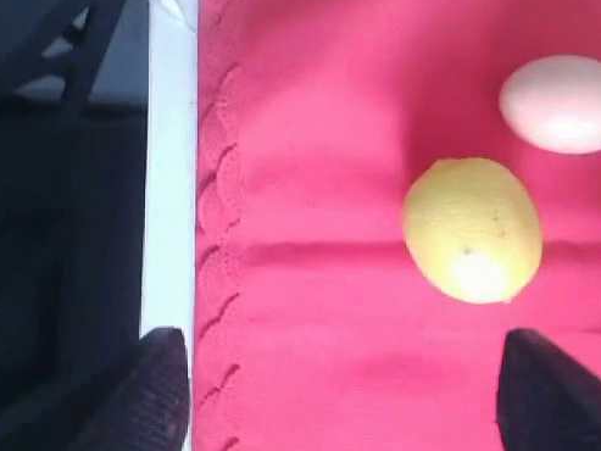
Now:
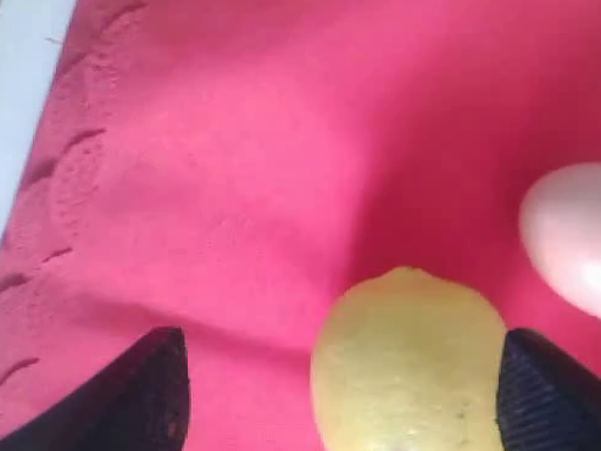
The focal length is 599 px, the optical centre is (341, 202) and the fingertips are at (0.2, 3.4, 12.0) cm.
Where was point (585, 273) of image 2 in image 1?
[546, 125]
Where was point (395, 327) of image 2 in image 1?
[443, 185]
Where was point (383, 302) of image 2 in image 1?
[434, 180]
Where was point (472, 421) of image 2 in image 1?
[503, 220]
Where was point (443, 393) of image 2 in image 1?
[482, 209]
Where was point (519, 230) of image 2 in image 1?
[502, 116]
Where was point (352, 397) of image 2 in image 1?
[432, 231]
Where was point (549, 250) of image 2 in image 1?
[521, 119]
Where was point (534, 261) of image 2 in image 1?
[516, 131]
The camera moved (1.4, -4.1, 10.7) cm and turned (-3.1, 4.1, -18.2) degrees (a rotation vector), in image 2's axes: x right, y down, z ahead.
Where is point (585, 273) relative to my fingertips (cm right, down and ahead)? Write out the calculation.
Match in image 1: (546, 125)
Lens distortion: small
Without the rotation = (546, 125) rotated by (3.1, -4.1, 18.2) degrees = (519, 155)
Shift in y = 155 - 273 = -118 px
Pixels from centre = 155 - 202 = -47 px
Depth = (focal length · move down - pixels from centre · move ahead) / shift = (599 · (-4.1) - (-47) · 10.7) / (-118) = (-2455.9 - (-502.9)) / (-118) = -1953 / (-118) = 16.6 cm
Right of the camera = (x - centre x) · depth / focal length = (585 - 341) · 16.6 / 599 = 6.8 cm
Down from the camera = (y - centre y) · depth / focal length = (273 - 202) · 16.6 / 599 = 2.0 cm
From the fingertips = (right, down, depth) - fingertips = (6.8, 2.0, 16.6) - (0.2, 3.4, 12.0) = (6.6, -1.4, 4.6) cm
If I closed now, would that point be between the fingertips? no
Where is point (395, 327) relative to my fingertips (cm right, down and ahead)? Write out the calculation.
Match in image 1: (443, 185)
Lens distortion: small
Without the rotation = (443, 185) rotated by (3.1, -4.1, 18.2) degrees = (405, 179)
Shift in y = 179 - 327 = -148 px
Pixels from centre = 179 - 202 = -23 px
Depth = (focal length · move down - pixels from centre · move ahead) / shift = (599 · (-4.1) - (-23) · 10.7) / (-148) = (-2455.9 - (-246.1)) / (-148) = -2209.8 / (-148) = 14.9 cm
Right of the camera = (x - centre x) · depth / focal length = (395 - 341) · 14.9 / 599 = 1.3 cm
Down from the camera = (y - centre y) · depth / focal length = (327 - 202) · 14.9 / 599 = 3.1 cm
From the fingertips = (right, down, depth) - fingertips = (1.3, 3.1, 14.9) - (0.2, 3.4, 12.0) = (1.1, -0.3, 2.9) cm
If I closed now, would that point be between the fingertips? no
